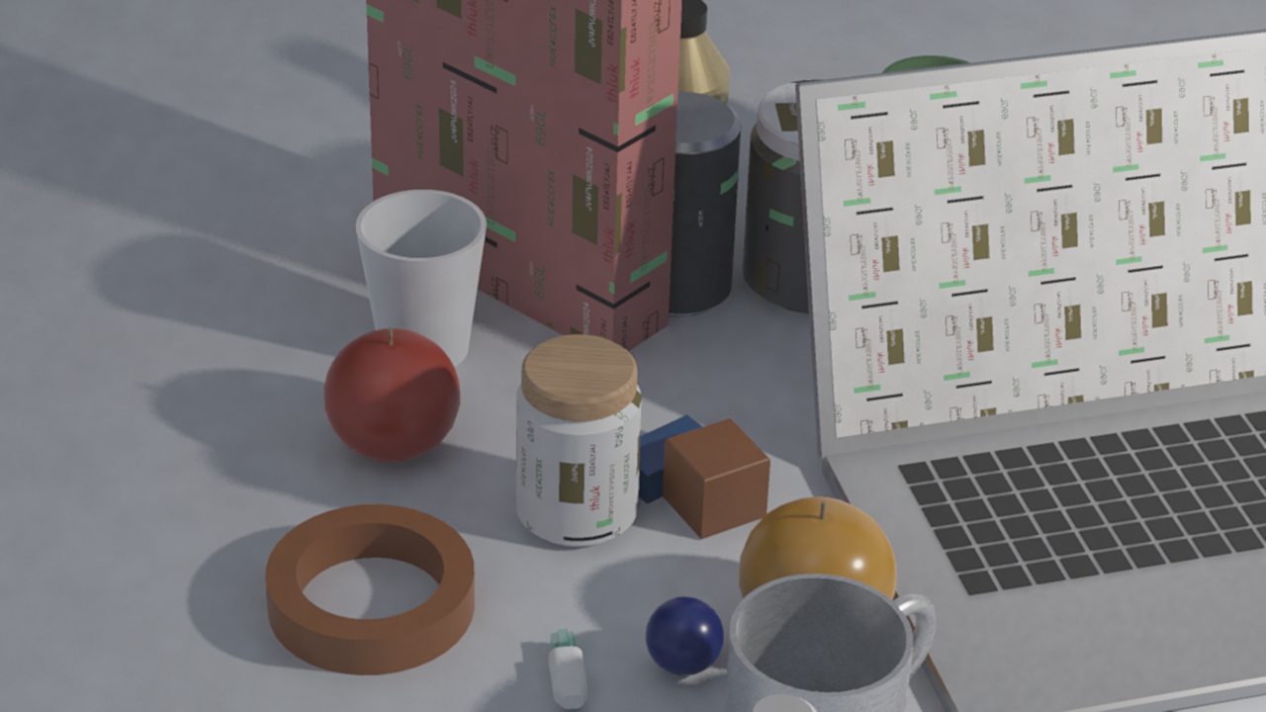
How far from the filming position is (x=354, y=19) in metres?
1.919

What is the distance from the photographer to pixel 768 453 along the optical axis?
1.530 m

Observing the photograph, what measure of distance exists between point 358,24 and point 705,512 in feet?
1.976

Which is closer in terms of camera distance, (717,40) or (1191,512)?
(1191,512)

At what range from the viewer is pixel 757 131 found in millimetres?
1604

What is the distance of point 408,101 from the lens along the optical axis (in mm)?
1616

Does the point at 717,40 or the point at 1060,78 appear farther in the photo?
the point at 717,40

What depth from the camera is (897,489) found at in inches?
58.56

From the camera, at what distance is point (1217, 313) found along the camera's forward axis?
1.551 m

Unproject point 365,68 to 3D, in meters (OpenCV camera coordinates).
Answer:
(-0.183, -0.196, 1.864)

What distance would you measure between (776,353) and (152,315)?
1.219 ft

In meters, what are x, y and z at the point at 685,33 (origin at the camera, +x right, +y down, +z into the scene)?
(0.032, -0.195, 1.644)

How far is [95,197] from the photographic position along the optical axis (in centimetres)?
172.5

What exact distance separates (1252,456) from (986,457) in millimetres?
150

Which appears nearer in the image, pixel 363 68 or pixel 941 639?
pixel 941 639

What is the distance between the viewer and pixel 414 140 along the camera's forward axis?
5.345 feet

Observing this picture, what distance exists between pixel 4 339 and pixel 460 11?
1.090 feet

